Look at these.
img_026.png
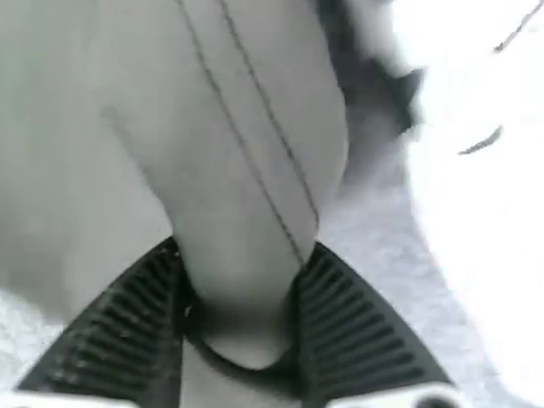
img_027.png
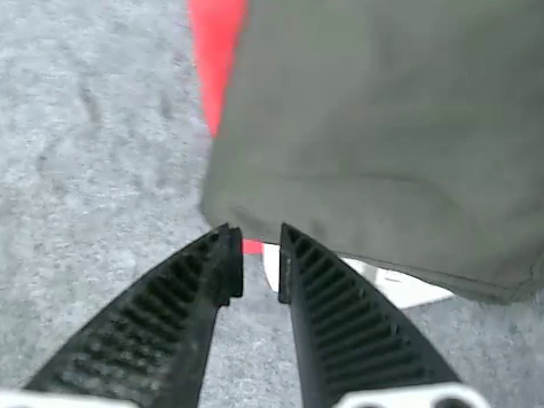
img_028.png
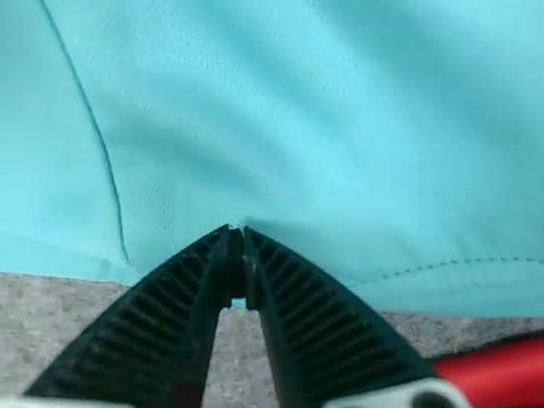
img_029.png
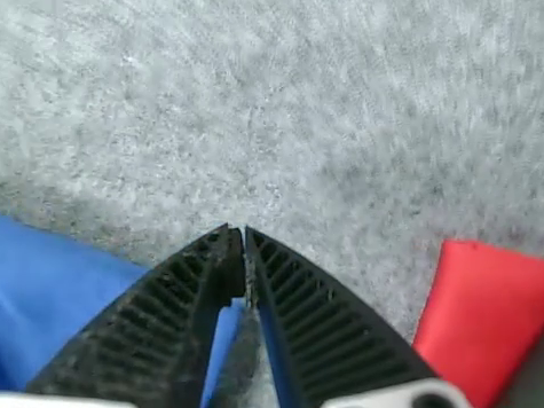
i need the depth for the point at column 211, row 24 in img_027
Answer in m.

Around 0.283 metres.

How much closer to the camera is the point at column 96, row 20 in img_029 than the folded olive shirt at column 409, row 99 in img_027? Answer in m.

0.110 metres.

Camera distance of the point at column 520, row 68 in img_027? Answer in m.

Around 0.257 metres.

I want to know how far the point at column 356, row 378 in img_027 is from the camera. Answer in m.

Around 0.090 metres.

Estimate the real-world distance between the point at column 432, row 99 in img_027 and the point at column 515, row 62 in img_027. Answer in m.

Around 0.044 metres.

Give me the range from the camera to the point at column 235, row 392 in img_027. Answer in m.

Around 0.309 metres.

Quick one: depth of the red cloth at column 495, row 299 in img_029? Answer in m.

Around 0.151 metres.

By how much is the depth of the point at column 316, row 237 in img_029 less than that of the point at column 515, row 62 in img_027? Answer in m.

0.094 metres.

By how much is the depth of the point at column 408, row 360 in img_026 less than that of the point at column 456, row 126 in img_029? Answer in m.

0.064 metres.

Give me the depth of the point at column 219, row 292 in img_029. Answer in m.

Around 0.121 metres.

